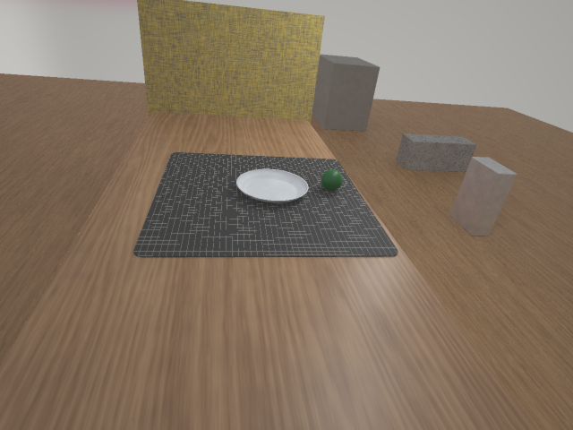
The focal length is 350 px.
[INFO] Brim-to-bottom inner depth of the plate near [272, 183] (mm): 15 mm
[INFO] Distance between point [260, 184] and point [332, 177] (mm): 155 mm
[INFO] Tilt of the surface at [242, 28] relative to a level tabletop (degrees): 90 degrees
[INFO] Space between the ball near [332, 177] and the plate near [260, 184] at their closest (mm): 34 mm
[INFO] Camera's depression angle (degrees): 30 degrees
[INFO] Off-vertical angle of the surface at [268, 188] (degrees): 90 degrees
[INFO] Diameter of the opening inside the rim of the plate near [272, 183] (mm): 147 mm
